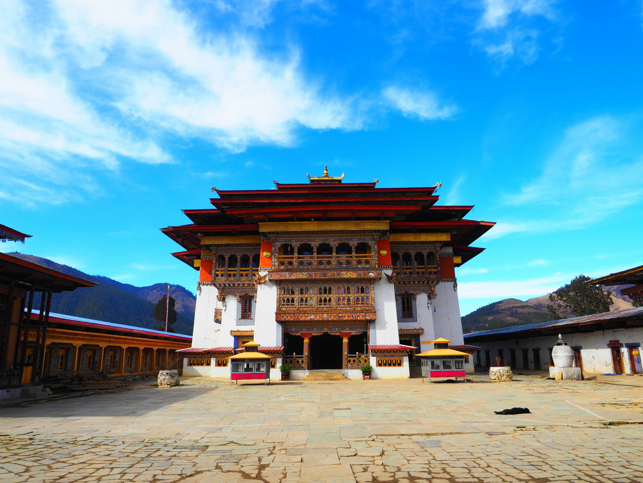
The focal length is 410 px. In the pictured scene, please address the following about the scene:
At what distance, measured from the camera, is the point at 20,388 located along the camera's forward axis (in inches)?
621

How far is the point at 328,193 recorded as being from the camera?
3369 centimetres

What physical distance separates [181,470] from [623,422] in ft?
30.4

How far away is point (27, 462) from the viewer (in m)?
6.50

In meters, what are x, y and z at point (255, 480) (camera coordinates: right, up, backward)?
(-0.90, -3.27, -5.58)

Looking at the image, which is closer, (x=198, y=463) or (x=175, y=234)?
(x=198, y=463)

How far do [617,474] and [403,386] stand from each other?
14.7 metres

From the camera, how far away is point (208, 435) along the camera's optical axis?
846 cm

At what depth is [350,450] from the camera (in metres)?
7.04

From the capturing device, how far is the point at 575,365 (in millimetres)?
26406

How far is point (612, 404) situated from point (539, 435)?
5.95 m

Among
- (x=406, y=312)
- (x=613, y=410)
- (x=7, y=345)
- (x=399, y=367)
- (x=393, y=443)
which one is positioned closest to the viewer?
(x=393, y=443)

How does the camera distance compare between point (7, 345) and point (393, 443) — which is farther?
point (7, 345)

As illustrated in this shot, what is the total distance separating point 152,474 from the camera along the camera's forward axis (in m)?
5.84

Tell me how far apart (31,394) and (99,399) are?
108 inches

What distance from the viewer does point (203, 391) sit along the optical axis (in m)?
18.7

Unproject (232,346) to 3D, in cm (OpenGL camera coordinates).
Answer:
(-643, -758, -2947)

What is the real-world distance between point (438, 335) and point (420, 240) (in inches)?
282

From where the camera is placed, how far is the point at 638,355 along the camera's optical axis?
72.0 feet

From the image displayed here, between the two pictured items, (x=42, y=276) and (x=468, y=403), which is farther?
(x=42, y=276)

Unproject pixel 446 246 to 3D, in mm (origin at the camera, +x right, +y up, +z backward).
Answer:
(9835, -427, -31969)

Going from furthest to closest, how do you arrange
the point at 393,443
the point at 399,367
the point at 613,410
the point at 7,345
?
the point at 399,367
the point at 7,345
the point at 613,410
the point at 393,443

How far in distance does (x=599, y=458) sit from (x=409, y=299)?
79.8 ft
